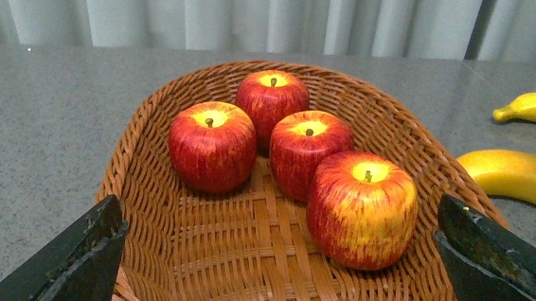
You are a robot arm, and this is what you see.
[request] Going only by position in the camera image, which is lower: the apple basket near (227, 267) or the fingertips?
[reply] The apple basket near (227, 267).
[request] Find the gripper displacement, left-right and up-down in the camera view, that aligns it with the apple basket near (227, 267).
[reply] 1.6 cm left, 13.7 cm down.
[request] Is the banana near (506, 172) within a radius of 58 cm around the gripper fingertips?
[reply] Yes.
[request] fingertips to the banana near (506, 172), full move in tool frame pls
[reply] 22.5 cm right, 13.3 cm down, 18.3 cm forward.
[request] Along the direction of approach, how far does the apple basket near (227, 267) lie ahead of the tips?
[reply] 8.8 cm.
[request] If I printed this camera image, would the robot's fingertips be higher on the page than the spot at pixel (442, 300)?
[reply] Yes.
